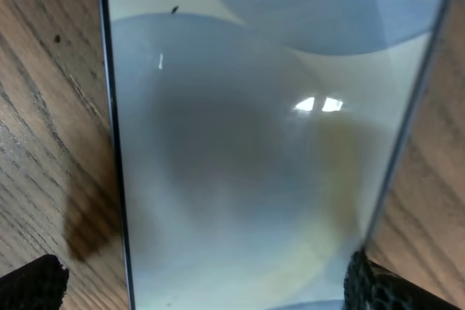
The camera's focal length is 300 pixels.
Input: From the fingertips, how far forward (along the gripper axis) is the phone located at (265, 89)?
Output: Around 0.9cm
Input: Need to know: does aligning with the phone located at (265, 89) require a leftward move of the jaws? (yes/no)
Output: No
